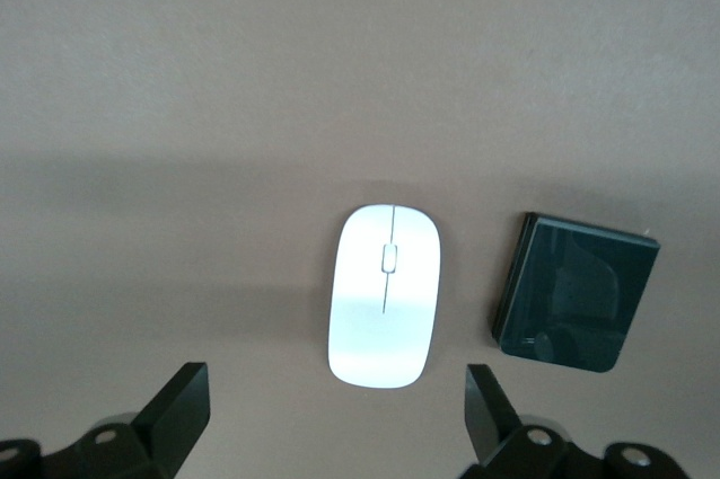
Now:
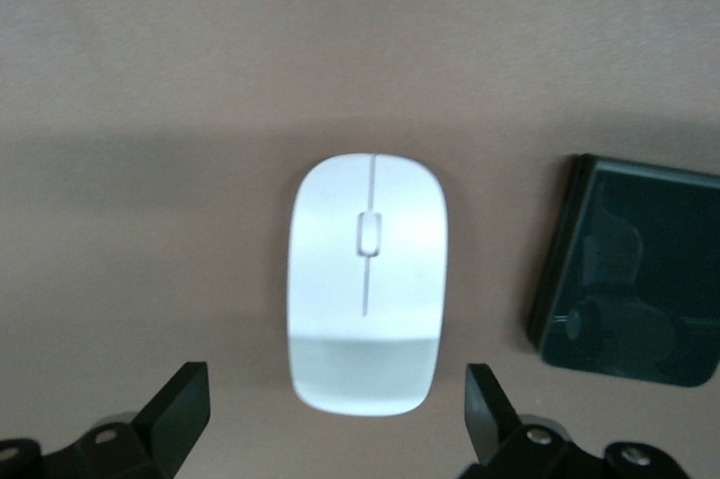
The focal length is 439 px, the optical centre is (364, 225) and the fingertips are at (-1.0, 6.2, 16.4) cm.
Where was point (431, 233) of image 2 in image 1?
[430, 261]
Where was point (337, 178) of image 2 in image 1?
[370, 219]
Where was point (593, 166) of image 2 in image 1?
[536, 220]
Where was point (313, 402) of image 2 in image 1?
[338, 376]
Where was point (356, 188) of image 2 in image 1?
[382, 227]
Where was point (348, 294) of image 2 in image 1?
[373, 297]
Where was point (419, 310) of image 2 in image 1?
[420, 312]
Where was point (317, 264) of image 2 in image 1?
[353, 275]
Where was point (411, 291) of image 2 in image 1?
[415, 298]
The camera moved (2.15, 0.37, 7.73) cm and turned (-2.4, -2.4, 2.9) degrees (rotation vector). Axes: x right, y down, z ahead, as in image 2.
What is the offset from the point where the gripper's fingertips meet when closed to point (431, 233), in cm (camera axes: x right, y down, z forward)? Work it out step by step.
Match in image 1: (430, 261)
Lens distortion: small
Without the rotation = (430, 261) rotated by (2.4, 2.4, -2.9) degrees = (450, 239)
Disparity in x = 450 - 431 = 19 px
Pixels from centre = 450 - 364 = 86 px
Depth = (focal length * move right - pixels from centre * move ahead) / disparity = (439 * 2.15 - 86 * 7.73) / 19 = (943.85 - 664.78) / 19 = 279.07 / 19 = 14.7 cm
Right of the camera = (x - centre x) * depth / focal length = (431 - 364) * 14.7 / 439 = 2.2 cm
Down from the camera = (y - centre y) * depth / focal length = (233 - 225) * 14.7 / 439 = 0.3 cm
Offset = (right, down, depth) - fingertips = (2.2, 0.3, 14.7) - (-1.0, 6.2, 16.4) = (3.2, -5.9, -1.7) cm
Between the fingers? no
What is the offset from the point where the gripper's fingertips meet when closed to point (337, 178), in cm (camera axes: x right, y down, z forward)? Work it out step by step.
Match in image 1: (370, 219)
Lens distortion: small
Without the rotation = (370, 219) rotated by (2.4, 2.4, -2.9) degrees = (388, 200)
Disparity in x = 388 - 337 = 51 px
Pixels from centre = 388 - 364 = 24 px
Depth = (focal length * move right - pixels from centre * move ahead) / disparity = (439 * 2.15 - 24 * 7.73) / 51 = (943.85 - 185.52) / 51 = 758.33 / 51 = 14.9 cm
Right of the camera = (x - centre x) * depth / focal length = (337 - 364) * 14.9 / 439 = -0.9 cm
Down from the camera = (y - centre y) * depth / focal length = (178 - 225) * 14.9 / 439 = -1.6 cm
Offset = (right, down, depth) - fingertips = (-0.9, -1.6, 14.9) - (-1.0, 6.2, 16.4) = (0.1, -7.8, -1.5) cm
Between the fingers? no
